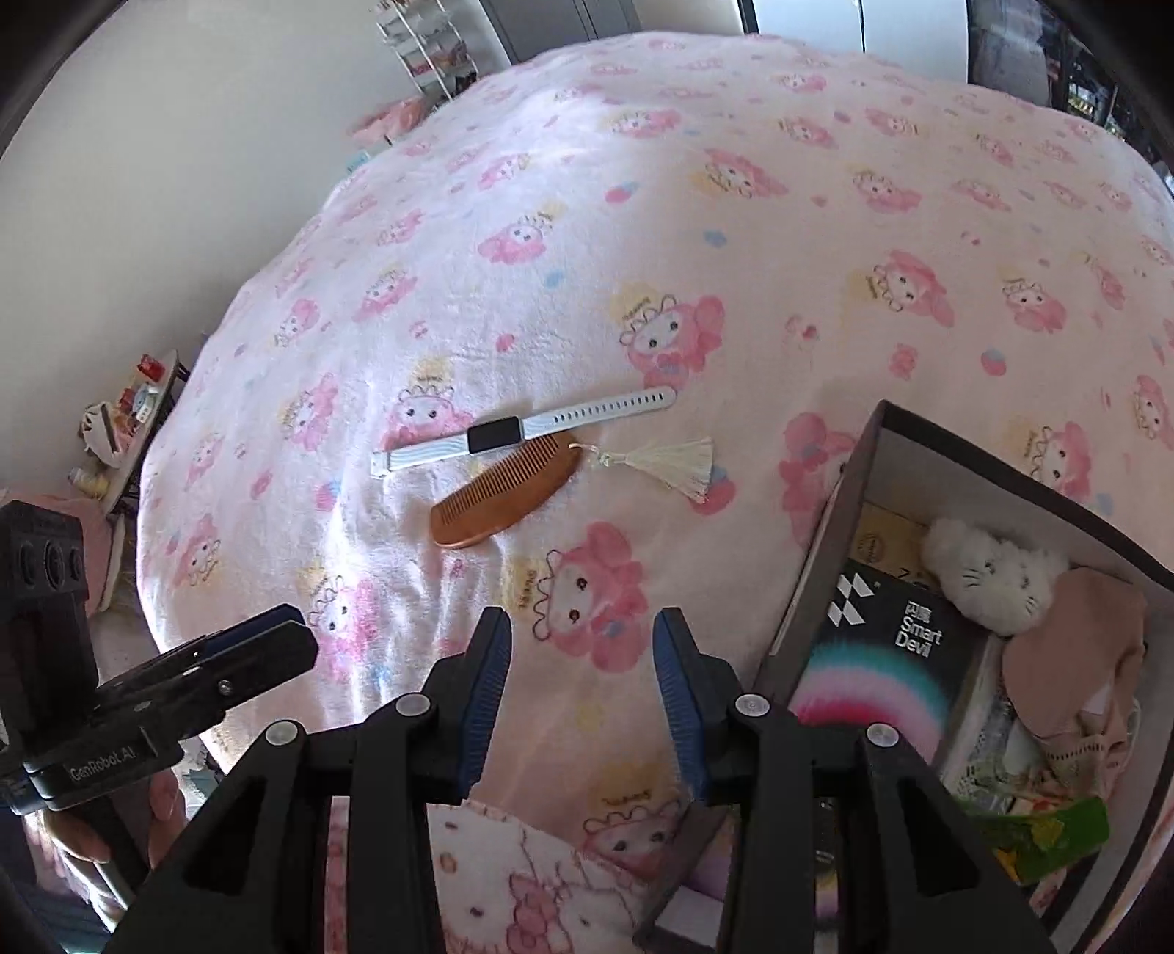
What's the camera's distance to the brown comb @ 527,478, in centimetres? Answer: 30.0 cm.
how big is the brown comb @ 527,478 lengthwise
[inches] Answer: 4.6 in.
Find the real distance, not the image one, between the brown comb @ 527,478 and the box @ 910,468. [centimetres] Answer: 22.9 cm.
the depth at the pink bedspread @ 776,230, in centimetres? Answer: 31.0 cm.
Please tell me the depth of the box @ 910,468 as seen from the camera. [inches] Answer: 6.8 in.
